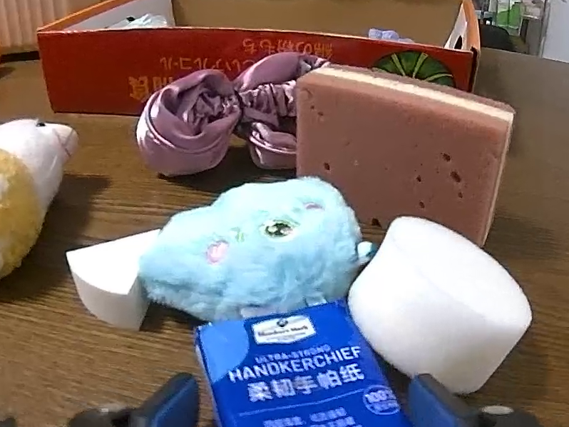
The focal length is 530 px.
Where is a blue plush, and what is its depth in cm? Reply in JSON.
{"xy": [253, 258], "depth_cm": 18.7}
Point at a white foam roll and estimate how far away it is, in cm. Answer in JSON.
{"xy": [436, 303], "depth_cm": 14.5}
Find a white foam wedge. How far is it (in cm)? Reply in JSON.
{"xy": [107, 279], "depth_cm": 20.0}
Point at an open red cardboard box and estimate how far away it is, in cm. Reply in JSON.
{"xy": [253, 58], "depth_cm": 32.8}
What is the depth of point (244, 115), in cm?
29.7
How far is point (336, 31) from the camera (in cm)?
51.8
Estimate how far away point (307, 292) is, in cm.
18.7
